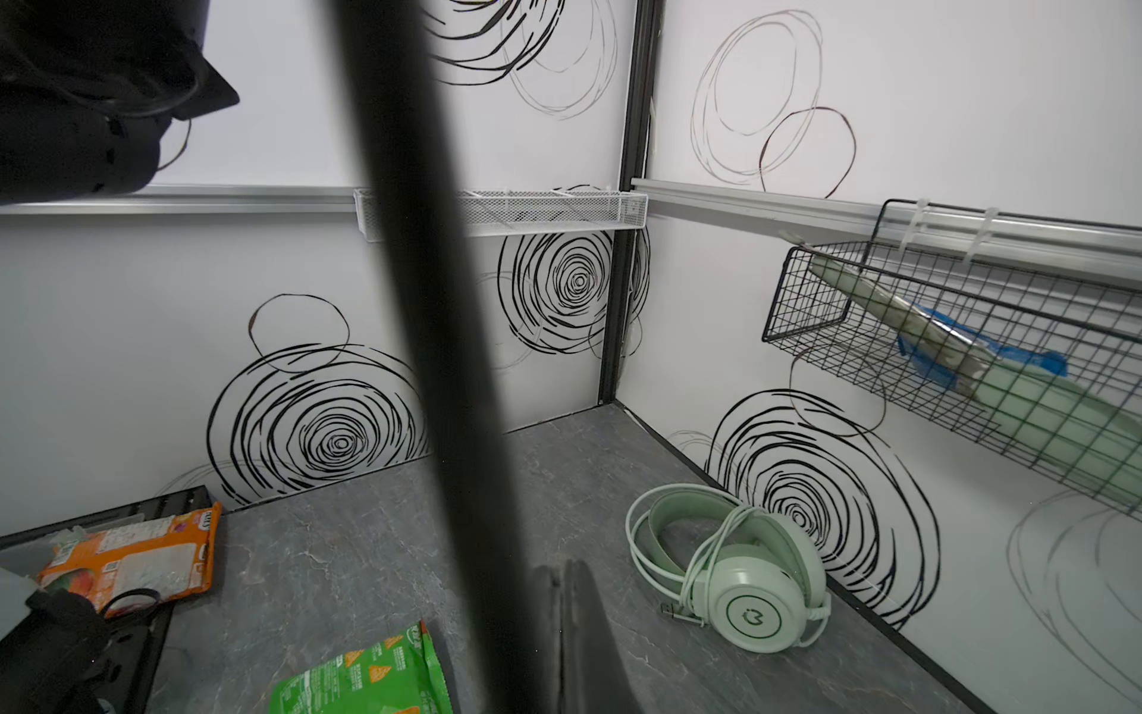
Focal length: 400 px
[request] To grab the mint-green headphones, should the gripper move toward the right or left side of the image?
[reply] right
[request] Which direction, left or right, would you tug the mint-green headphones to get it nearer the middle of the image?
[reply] left
